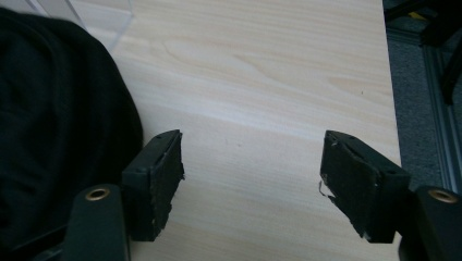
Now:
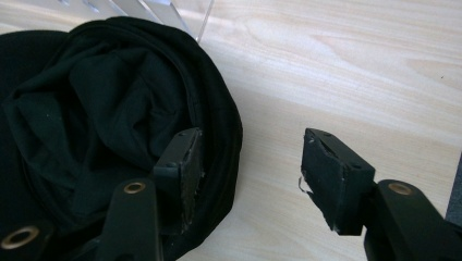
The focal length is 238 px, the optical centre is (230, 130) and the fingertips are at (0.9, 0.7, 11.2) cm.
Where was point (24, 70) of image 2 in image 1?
out of view
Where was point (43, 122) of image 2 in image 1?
out of view
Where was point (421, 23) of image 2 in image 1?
[332, 49]
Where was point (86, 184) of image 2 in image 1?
out of view
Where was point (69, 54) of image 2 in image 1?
out of view
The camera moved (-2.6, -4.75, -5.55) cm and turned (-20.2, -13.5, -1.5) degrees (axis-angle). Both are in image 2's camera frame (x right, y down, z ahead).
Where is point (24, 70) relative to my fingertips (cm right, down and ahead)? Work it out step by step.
Match in image 1: out of view, so can't triangulate
Depth ~ 24.5 cm
Right of the camera ~ -21.5 cm
Down from the camera ~ -6.3 cm
Offset = (right, down, depth) - fingertips = (-21.5, -6.3, 24.5) - (0.9, 0.7, 11.2) = (-22.4, -7.0, 13.3) cm
Between the fingers? no
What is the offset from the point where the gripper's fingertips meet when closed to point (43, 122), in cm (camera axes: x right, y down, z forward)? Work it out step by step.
Match in image 1: out of view, so can't triangulate
Depth ~ 21.3 cm
Right of the camera ~ -17.0 cm
Down from the camera ~ -0.7 cm
Offset = (right, down, depth) - fingertips = (-17.0, -0.7, 21.3) - (0.9, 0.7, 11.2) = (-17.9, -1.4, 10.1) cm
Between the fingers? no
